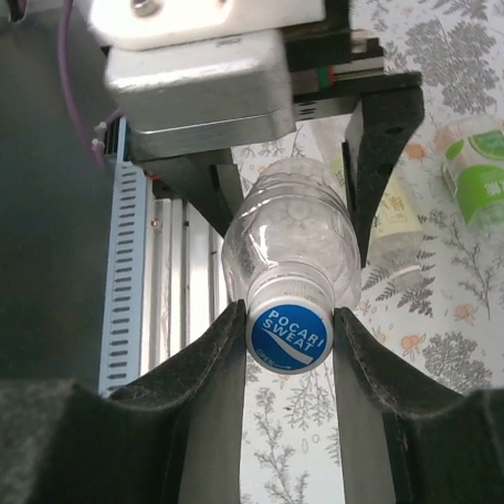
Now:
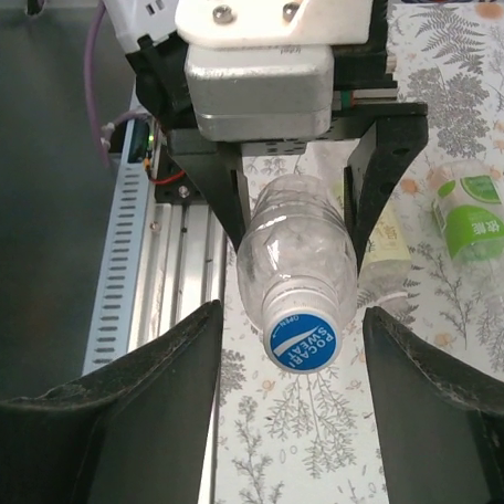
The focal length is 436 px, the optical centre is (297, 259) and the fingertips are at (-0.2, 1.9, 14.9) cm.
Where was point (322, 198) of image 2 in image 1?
[316, 177]
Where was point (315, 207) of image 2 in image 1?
[307, 187]
